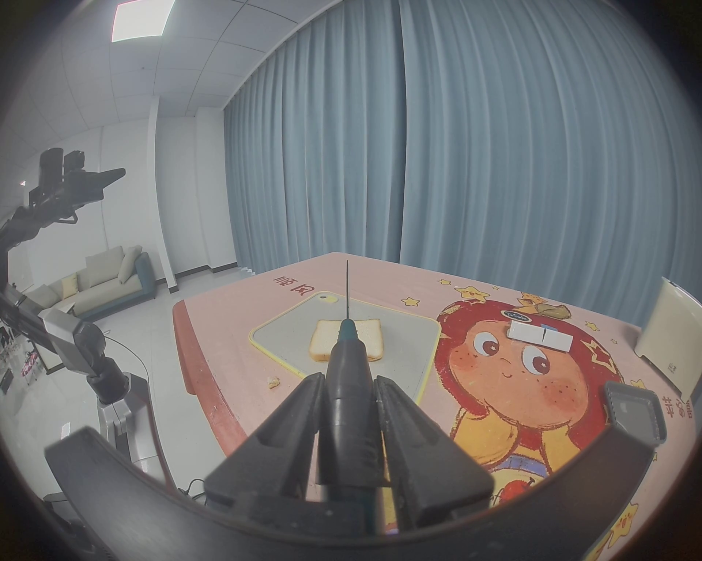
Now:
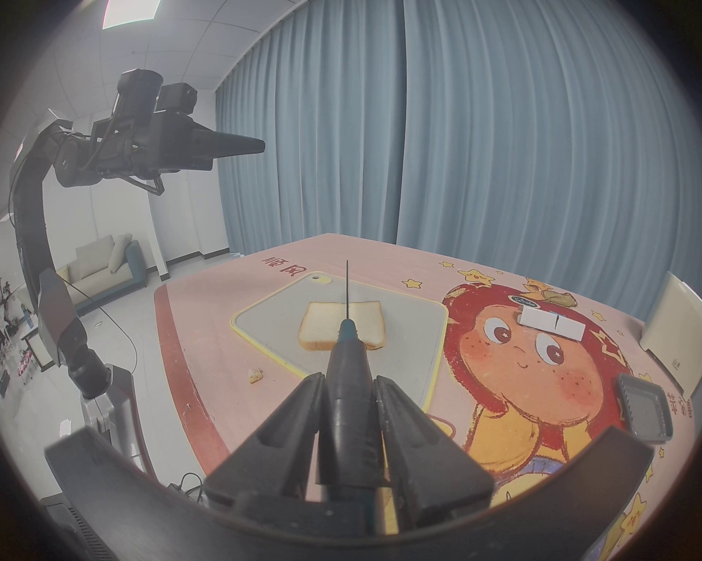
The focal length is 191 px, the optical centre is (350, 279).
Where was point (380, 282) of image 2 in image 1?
[381, 301]
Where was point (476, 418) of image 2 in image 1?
[458, 419]
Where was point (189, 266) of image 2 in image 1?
[198, 279]
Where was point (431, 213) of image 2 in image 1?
[432, 230]
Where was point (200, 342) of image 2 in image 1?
[222, 353]
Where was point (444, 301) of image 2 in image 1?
[439, 318]
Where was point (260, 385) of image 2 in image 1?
[278, 390]
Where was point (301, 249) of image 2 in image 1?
[309, 269]
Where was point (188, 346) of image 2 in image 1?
[211, 357]
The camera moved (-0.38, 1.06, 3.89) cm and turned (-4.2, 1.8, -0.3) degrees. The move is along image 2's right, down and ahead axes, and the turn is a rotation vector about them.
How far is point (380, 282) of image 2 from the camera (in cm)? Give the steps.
Match in image 1: (381, 301)
Lens distortion: small
With the camera's turn undone = (381, 301) rotated by (4.2, -1.8, 0.3) degrees = (375, 287)
Parallax in x = 375 - 380 = -5 px, too small to triangulate
Estimated depth ~ 34.1 cm
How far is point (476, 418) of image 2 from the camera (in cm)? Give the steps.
Match in image 1: (458, 419)
Lens distortion: too large to triangulate
Estimated depth ~ 11.8 cm
